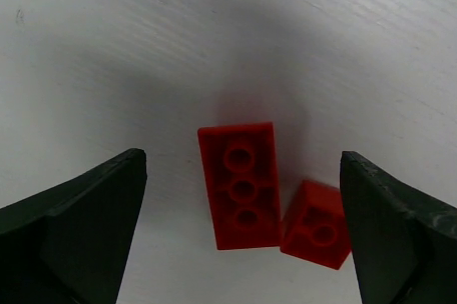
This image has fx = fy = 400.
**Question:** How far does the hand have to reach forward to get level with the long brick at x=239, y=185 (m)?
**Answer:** 0.007

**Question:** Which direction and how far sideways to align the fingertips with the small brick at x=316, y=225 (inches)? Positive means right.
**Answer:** 1.3

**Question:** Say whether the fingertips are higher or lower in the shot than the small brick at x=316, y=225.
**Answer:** higher

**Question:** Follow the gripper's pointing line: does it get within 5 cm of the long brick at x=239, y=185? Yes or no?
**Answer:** yes

